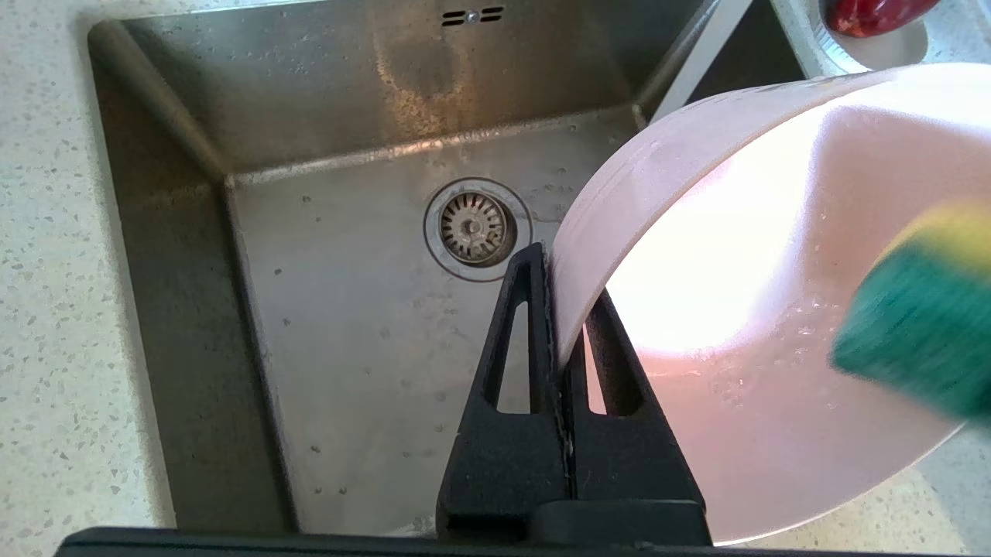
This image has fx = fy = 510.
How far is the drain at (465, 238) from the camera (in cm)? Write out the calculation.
True span ~ 11.7 cm
Opposite edges: (442, 267), (507, 188)
Apparent span = sqrt((507 - 442)**2 + (267 - 188)**2) = 102 px
Depth = focal length * true span / apparent span = 510 * 11.7 / 102 = 58.5 cm
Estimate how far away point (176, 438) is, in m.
0.275
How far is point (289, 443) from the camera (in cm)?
46.8
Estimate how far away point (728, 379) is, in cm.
18.0
